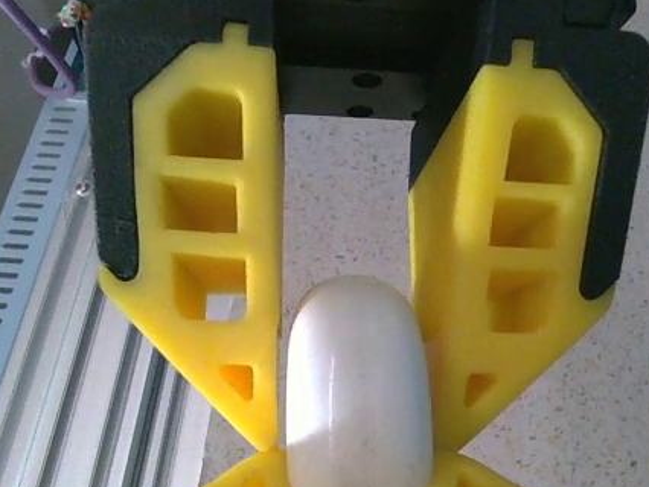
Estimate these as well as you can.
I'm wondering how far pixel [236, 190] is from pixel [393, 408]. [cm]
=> 3.8
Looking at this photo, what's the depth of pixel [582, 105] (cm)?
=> 8.7
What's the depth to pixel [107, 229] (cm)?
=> 8.7
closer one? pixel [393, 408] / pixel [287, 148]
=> pixel [393, 408]
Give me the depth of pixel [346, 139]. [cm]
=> 45.8
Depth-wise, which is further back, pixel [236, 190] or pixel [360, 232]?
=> pixel [360, 232]
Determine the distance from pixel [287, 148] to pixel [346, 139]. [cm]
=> 4.6
